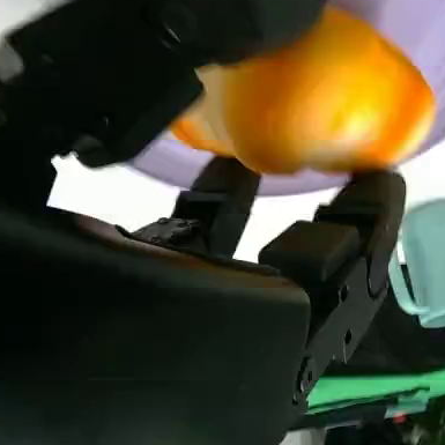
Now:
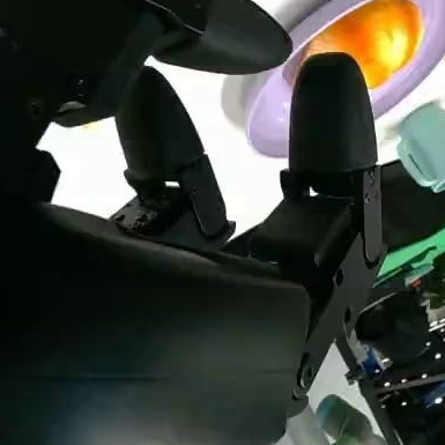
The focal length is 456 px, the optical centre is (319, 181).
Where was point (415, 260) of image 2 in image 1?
[402, 394]
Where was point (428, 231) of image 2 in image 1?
[424, 369]
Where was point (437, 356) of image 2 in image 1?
out of view
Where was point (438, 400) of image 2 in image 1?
out of view
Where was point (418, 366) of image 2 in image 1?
out of view
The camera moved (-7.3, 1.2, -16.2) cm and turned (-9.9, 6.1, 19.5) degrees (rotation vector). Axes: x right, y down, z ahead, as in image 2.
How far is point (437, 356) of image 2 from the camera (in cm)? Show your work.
In image 1: out of view, so can't triangulate
Depth ≈ 432.3 cm
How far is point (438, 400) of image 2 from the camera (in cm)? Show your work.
In image 1: out of view, so can't triangulate
Depth ≈ 431.6 cm
